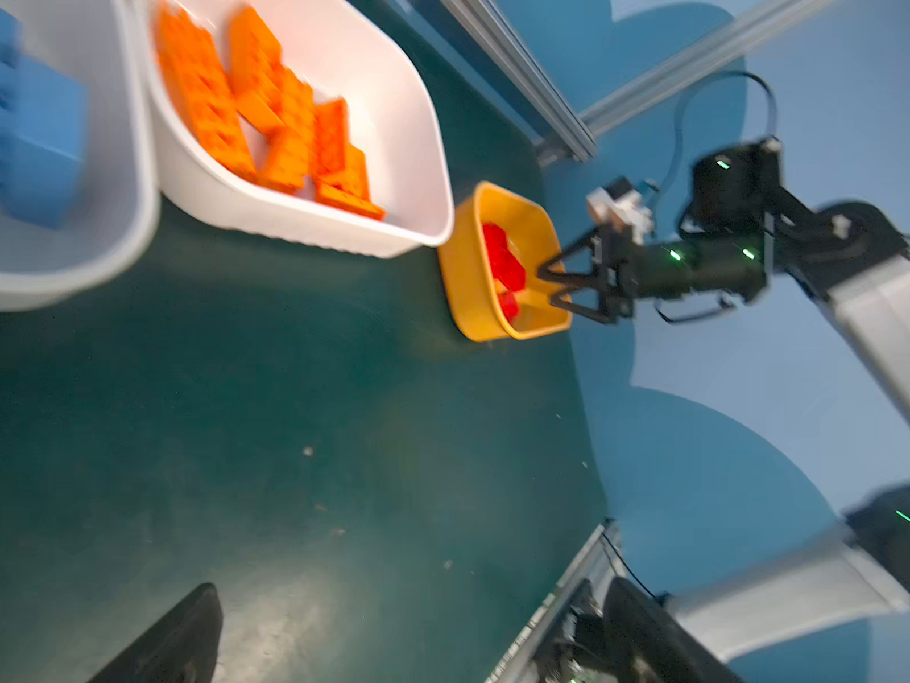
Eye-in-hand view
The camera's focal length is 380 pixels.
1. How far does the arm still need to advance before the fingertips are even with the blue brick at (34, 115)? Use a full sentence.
Looking down the gripper's axis, the fingertips are behind the blue brick at (34, 115) by 9.8 cm.
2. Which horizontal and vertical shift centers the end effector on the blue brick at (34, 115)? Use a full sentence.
The in-plane displacement between the gripper axis and the blue brick at (34, 115) amounts to 13.6 cm to the left and 10.1 cm up.
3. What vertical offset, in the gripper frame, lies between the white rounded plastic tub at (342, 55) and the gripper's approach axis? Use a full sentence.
The gripper's vertical error to the white rounded plastic tub at (342, 55), expressed in its own frame, is 15.9 cm up.
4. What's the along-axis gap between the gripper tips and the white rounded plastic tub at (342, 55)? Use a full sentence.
The remaining forward travel before the fingers are even with the white rounded plastic tub at (342, 55) is 33.4 cm.
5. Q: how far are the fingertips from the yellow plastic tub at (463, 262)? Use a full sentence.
The yellow plastic tub at (463, 262) lies roughly 34.4 cm from the fingertips.
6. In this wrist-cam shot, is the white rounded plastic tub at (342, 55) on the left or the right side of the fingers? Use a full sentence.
To line up with the white rounded plastic tub at (342, 55), the gripper must shift left.
